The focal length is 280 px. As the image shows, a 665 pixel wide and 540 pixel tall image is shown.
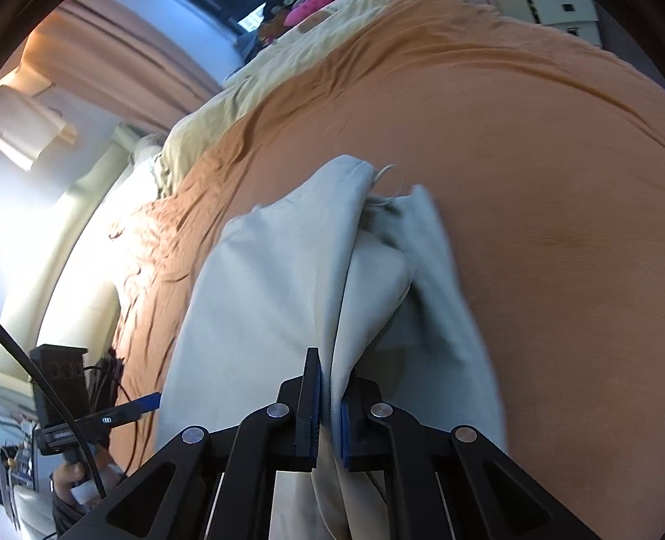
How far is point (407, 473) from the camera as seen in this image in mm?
53

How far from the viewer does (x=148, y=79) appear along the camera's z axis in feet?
3.459

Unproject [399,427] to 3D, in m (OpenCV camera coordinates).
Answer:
(0.019, 0.045, 0.071)

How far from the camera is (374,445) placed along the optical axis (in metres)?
0.070

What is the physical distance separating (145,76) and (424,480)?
183.9cm

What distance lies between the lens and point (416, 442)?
6.4 centimetres

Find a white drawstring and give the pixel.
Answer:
(377, 177)

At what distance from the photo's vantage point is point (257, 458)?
0.190 ft

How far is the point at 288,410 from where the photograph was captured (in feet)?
0.262

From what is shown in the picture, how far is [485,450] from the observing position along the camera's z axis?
5.9 centimetres

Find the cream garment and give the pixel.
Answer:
(260, 306)

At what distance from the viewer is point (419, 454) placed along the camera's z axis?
2.32 inches

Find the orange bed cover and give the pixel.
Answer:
(557,216)

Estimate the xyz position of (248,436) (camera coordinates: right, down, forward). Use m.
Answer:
(-0.023, 0.046, 0.066)
